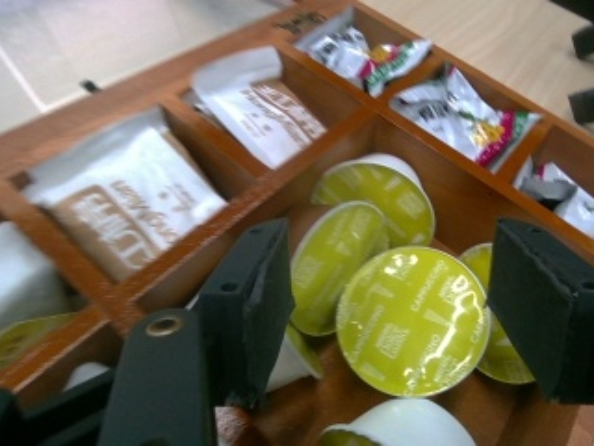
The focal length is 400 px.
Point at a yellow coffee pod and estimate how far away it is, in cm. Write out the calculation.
Pixel: (411, 314)
Edges: (336, 321), (487, 321)
Size in the image = 487 − 336 = 151 px
Actual size ≈ 5.2 cm
Distance from the camera = focal length × actual size / size in the image = 400 × 5.2 / 151 = 13.8 cm
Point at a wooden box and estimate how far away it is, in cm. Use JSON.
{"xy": [503, 413], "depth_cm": 16.1}
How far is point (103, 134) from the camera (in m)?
0.146
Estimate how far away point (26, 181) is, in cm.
13.2
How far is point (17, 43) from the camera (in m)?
0.232
